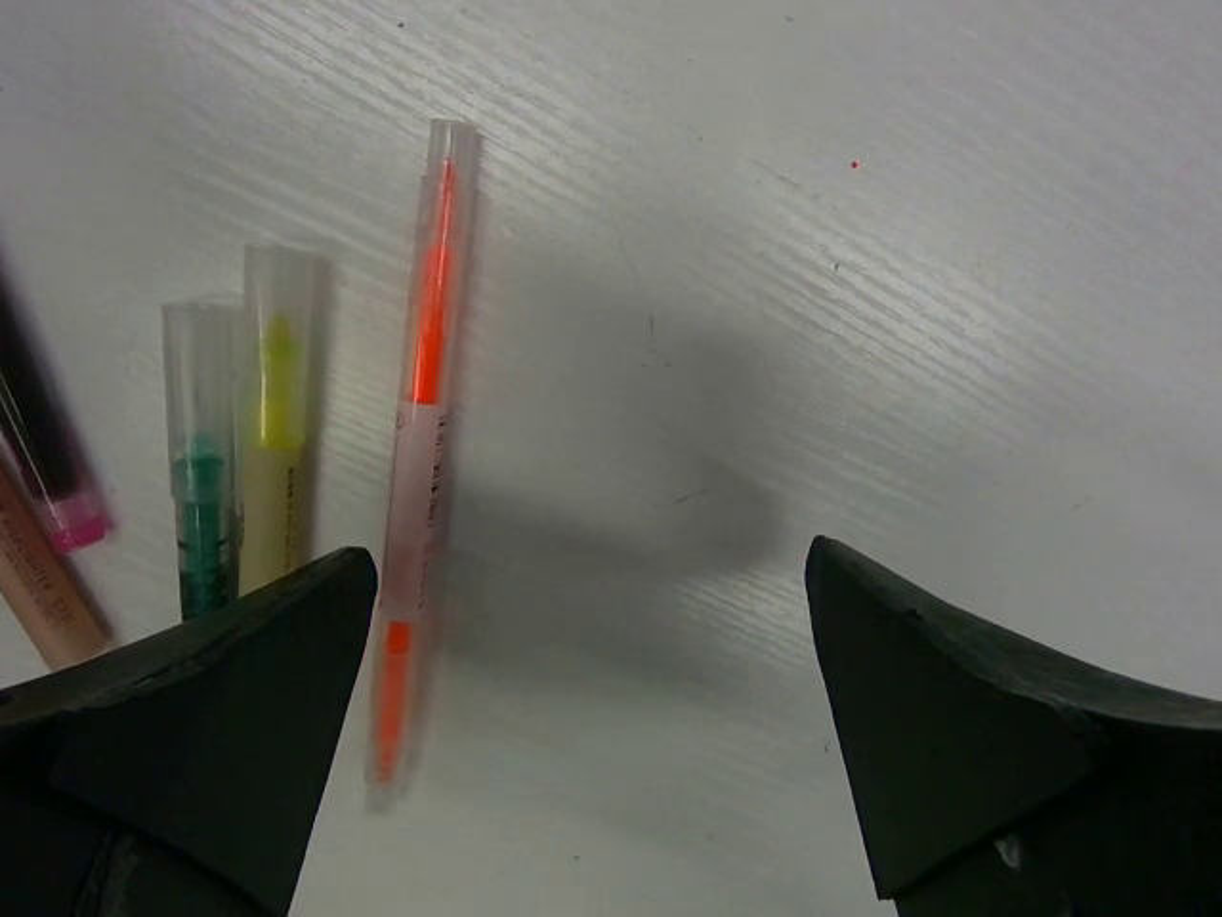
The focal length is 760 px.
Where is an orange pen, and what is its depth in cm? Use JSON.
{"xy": [447, 190], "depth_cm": 14.2}
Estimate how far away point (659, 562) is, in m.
0.165
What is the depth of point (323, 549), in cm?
16.2
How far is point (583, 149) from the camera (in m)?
0.141
